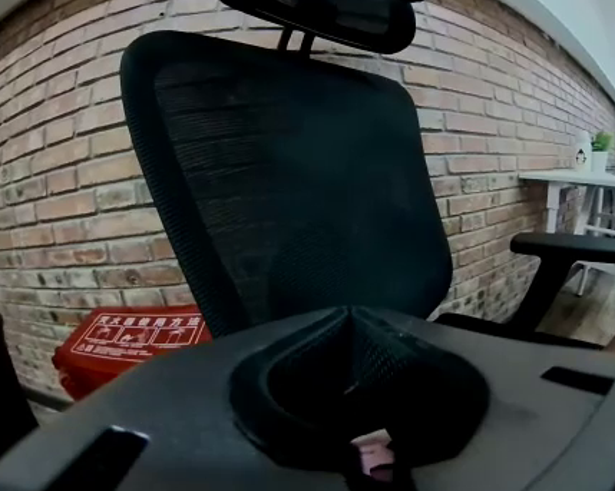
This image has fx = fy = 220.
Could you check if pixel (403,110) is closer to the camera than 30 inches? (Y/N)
Y
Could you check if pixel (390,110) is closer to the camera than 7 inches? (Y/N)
N
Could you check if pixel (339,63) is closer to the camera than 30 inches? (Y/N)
Y
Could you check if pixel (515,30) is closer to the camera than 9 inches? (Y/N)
N
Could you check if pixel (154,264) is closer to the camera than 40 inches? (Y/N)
Y
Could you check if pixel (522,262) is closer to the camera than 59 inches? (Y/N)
Y
